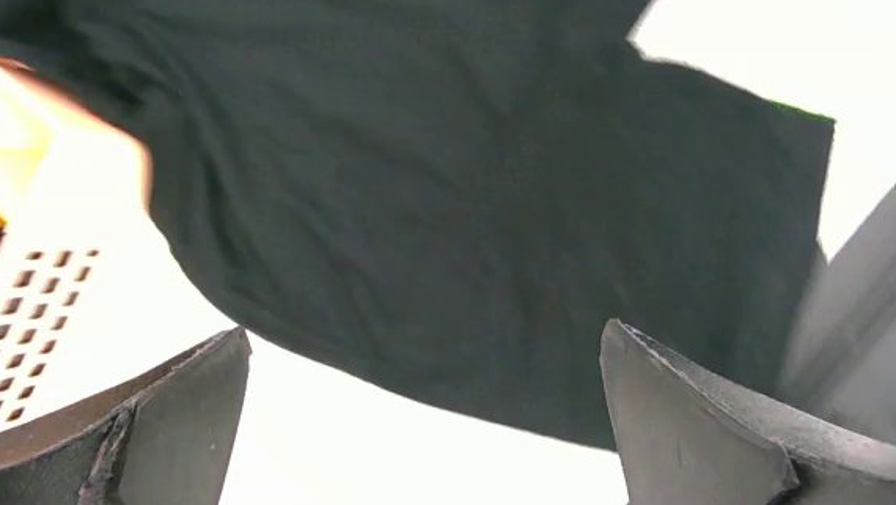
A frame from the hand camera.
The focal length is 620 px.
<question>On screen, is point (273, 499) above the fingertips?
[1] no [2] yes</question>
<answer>1</answer>
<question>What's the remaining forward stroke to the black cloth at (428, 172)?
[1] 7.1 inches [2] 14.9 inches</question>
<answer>1</answer>
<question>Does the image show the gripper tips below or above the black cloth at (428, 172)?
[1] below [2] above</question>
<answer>1</answer>
